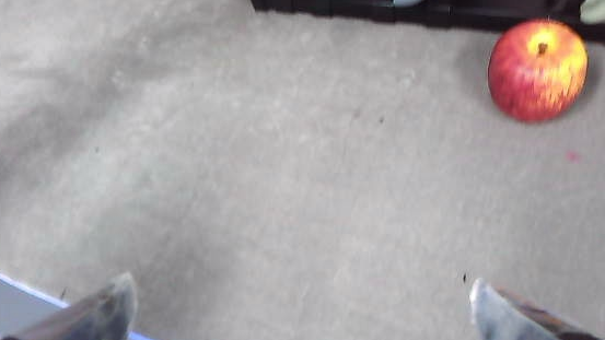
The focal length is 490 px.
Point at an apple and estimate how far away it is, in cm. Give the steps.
Location: (537, 65)
Opposite edges: (537, 20), (537, 120)
Span in the image = 120 − 20 = 100 px
Physical span ≈ 7.6 cm
Depth = focal length × physical span / span in the image = 490 × 7.6 / 100 = 37.2 cm
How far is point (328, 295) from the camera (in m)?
0.38
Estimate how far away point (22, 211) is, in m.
0.51
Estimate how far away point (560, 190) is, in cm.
37.7
